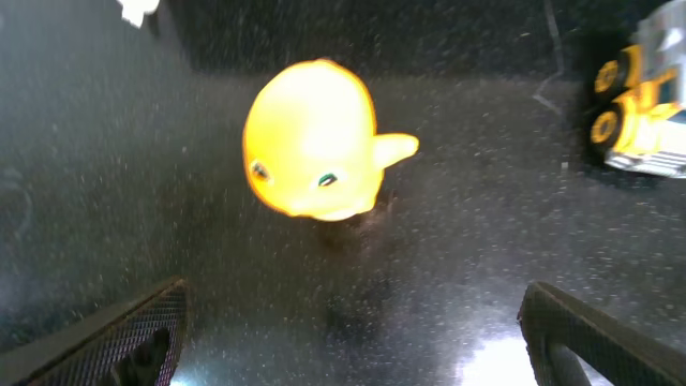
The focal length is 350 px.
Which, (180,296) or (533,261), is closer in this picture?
(180,296)

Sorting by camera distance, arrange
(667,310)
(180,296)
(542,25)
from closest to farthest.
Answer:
(180,296) < (667,310) < (542,25)

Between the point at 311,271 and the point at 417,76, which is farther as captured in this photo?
the point at 417,76

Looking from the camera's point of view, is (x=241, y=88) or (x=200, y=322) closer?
(x=200, y=322)

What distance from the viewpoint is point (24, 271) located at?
0.277 meters

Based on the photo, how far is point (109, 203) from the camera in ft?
0.950

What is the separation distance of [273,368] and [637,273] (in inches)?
10.06

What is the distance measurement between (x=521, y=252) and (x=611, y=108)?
121 millimetres

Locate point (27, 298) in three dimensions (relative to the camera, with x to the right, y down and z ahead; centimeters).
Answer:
(-24.2, 8.2, 26.9)

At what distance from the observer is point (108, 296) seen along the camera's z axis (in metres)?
0.264

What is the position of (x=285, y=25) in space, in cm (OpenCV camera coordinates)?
(-4.9, -16.1, 33.0)

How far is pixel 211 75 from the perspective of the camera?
32.1cm

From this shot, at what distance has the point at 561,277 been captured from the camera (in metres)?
0.237

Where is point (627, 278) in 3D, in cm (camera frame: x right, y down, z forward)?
(19.7, 5.7, 23.3)

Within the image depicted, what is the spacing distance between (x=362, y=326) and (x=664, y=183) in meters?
0.242

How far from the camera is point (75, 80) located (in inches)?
13.21

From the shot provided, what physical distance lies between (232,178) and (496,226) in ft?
0.685

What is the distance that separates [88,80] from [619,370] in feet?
1.392

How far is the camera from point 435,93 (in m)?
0.291

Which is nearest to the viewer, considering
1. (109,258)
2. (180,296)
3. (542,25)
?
(180,296)

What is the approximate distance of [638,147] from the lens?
0.221m

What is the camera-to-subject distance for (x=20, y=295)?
271 mm
